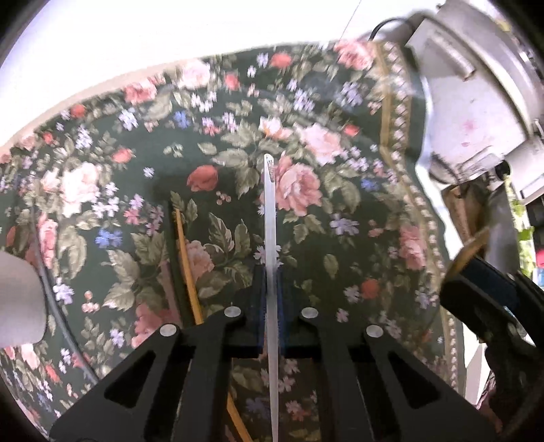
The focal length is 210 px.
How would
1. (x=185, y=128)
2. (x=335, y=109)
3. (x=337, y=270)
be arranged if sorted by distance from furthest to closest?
(x=335, y=109)
(x=185, y=128)
(x=337, y=270)

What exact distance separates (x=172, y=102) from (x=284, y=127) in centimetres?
13.0

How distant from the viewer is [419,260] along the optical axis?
19.8 centimetres

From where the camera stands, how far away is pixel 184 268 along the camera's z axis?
140mm

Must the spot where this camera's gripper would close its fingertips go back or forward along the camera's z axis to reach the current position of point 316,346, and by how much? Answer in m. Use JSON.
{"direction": "back", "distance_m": 0.063}

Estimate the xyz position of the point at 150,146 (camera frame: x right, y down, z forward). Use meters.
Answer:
(-0.117, -0.069, 0.166)

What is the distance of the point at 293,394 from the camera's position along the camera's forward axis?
0.403 ft

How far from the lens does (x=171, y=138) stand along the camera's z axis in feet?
0.571

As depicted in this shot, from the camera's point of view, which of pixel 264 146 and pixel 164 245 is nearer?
pixel 164 245

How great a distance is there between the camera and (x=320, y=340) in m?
0.067

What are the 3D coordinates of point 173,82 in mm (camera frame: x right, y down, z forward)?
(-116, -160, 187)

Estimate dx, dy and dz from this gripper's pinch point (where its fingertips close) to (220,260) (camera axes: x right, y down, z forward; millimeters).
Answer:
(-38, -4, 18)

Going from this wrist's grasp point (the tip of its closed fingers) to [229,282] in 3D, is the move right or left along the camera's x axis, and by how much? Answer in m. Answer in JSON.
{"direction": "left", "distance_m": 0.031}

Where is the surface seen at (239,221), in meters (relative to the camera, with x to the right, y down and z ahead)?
(-0.026, 0.002, 0.162)

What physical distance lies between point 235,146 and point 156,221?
0.099m

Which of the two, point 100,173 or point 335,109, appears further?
point 335,109

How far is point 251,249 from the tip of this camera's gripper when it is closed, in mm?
32

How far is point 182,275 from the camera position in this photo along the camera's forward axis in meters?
0.139

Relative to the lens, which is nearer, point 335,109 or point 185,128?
point 185,128

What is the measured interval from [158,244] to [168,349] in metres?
0.099

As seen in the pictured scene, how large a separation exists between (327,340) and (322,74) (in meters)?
0.253

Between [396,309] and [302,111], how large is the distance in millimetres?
242

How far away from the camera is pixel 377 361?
0.166 feet

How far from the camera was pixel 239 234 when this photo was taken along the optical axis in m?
0.157

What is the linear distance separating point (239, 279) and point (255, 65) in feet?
0.737

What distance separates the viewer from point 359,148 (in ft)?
0.763

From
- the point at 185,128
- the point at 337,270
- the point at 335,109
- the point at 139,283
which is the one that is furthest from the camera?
the point at 335,109
